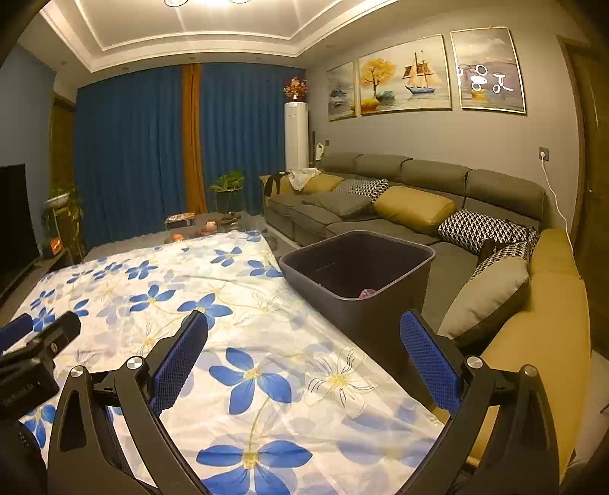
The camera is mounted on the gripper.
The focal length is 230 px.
Does point (244, 255) fall at a range of less than 80 cm from the camera? Return a boolean.
Answer:
True
Depth reading at the long grey sofa near (434, 176), in cm? Leave out the unit.
Answer:
163.1
How far away does point (386, 349) sit from the point where this was shot, in cm? Leave out the unit.
Answer:
34.2
From the camera's point of view, is point (304, 98) more than 200 cm away? Return a boolean.
Answer:
True
